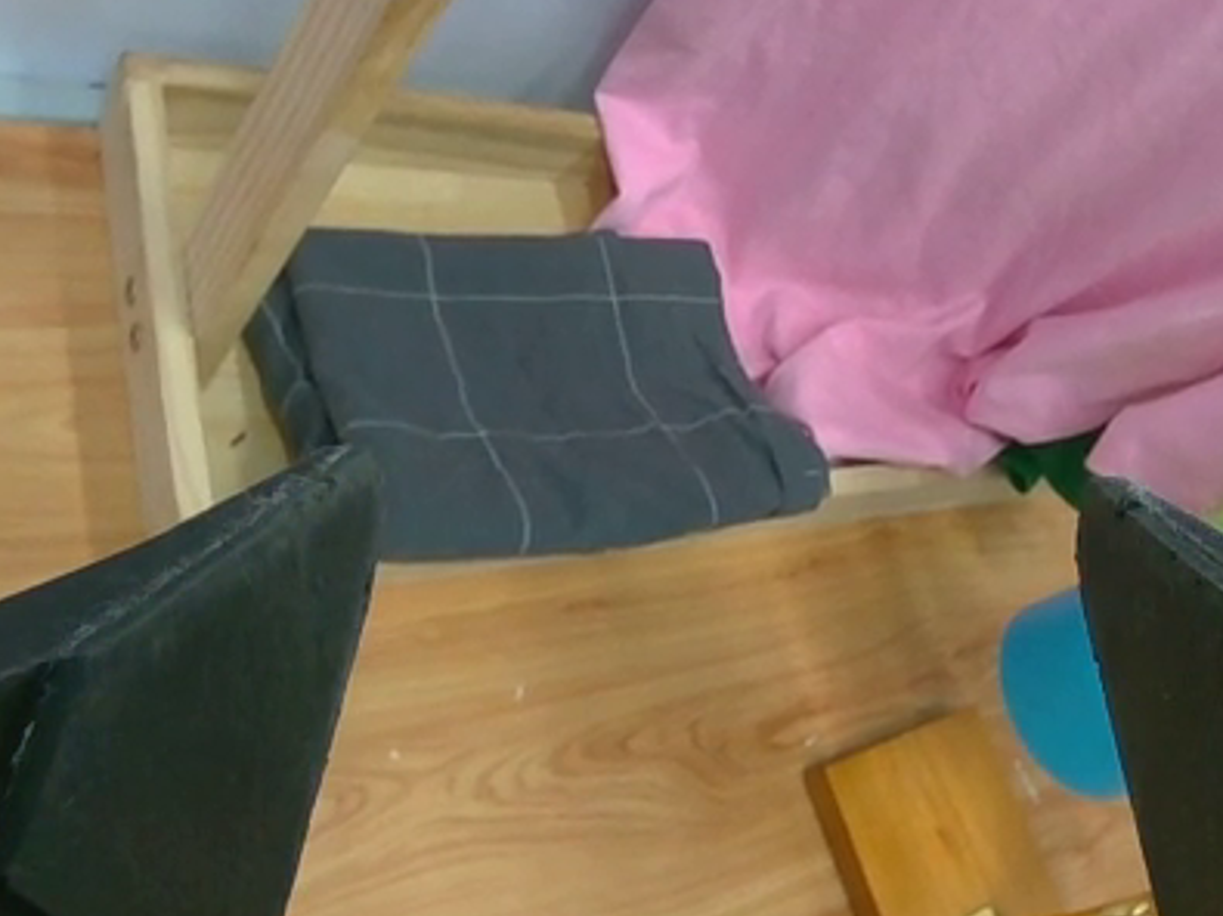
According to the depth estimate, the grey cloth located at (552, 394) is five hundred seventy-five millimetres from the camera.
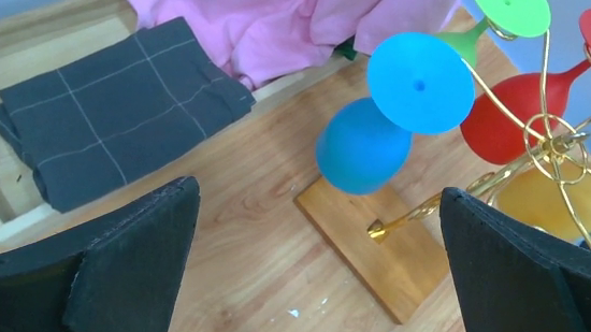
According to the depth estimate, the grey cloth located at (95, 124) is four hundred seventy-five millimetres from the camera.
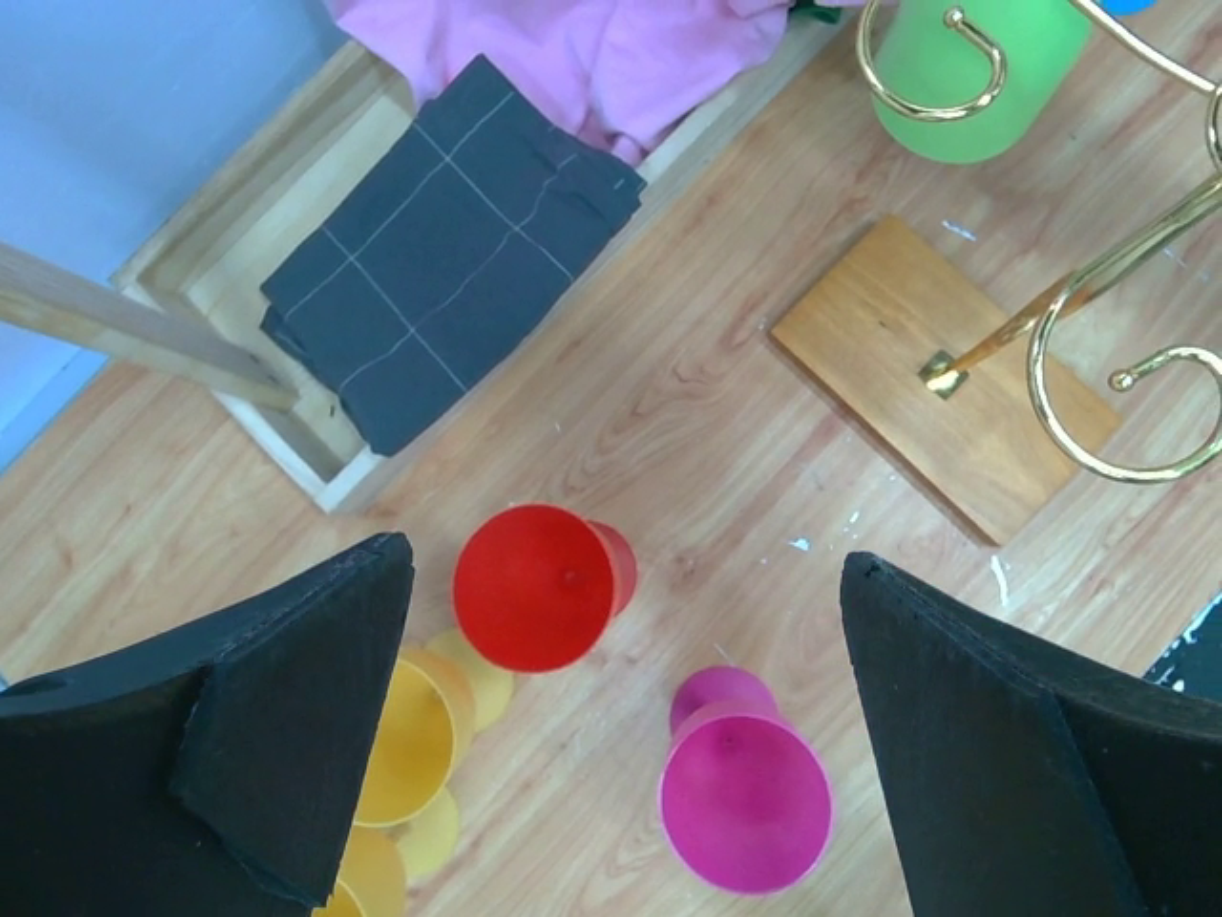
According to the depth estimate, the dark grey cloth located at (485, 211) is five hundred thirteen millimetres from the camera.
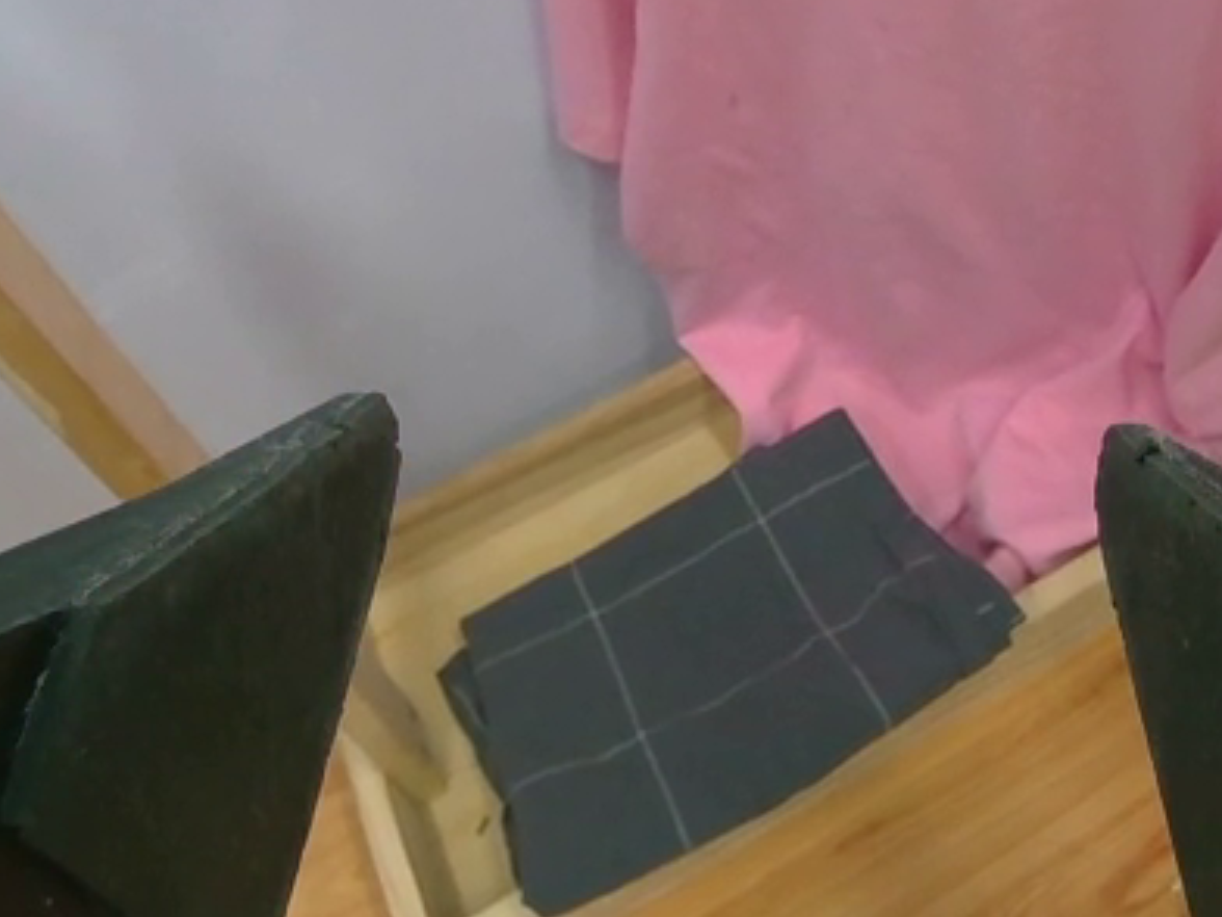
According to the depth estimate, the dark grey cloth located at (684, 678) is five hundred seventy-five millimetres from the camera.
